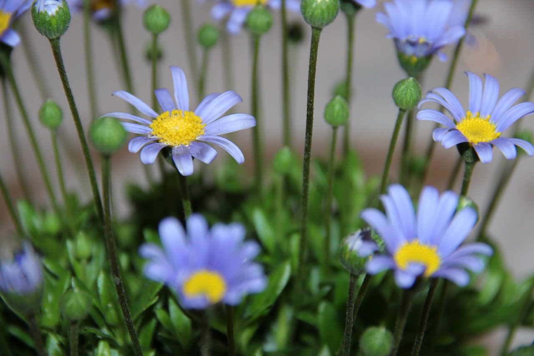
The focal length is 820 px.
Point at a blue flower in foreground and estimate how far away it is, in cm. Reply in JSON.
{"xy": [184, 125], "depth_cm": 17.0}
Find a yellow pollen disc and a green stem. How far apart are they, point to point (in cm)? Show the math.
Yellow pollen disc: pixel (177, 127), depth: about 16.9 cm
Green stem: pixel (307, 164), depth: about 17.1 cm
Difference in the image plane: about 2.8 cm
Depth difference = 17.1 - 16.9 = 0.2 cm
Distance = sqrt(difference in the image plane^2 + depth difference^2) = sqrt(2.8^2 + 0.2^2) = 2.8 cm
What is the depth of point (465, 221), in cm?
14.9
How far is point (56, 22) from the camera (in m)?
0.160
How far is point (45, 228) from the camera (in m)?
0.218
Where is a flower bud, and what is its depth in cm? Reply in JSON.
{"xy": [356, 251], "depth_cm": 15.2}
